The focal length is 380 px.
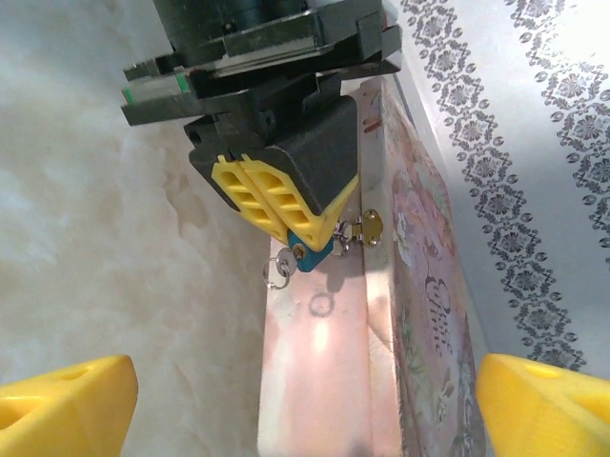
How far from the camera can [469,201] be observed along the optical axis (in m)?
0.587

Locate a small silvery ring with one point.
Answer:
[277, 271]

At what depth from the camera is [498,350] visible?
0.584m

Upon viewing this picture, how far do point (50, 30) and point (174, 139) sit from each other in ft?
0.303

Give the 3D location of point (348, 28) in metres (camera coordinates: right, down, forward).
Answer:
(0.013, -0.060, 0.109)

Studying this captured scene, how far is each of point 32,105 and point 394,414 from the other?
248 millimetres

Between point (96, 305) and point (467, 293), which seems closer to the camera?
point (96, 305)

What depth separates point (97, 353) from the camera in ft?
0.632

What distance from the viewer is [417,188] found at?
28.6 cm

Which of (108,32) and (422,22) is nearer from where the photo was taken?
(108,32)

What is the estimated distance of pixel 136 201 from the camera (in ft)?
0.761

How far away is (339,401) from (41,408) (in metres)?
0.148

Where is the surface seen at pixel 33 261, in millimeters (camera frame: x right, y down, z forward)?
(-135, 14, 184)

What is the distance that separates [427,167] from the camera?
12.80 inches

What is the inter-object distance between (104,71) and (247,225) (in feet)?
0.458

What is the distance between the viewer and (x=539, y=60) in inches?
20.04

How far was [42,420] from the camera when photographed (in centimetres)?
6.2

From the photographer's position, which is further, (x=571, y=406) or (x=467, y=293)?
(x=467, y=293)
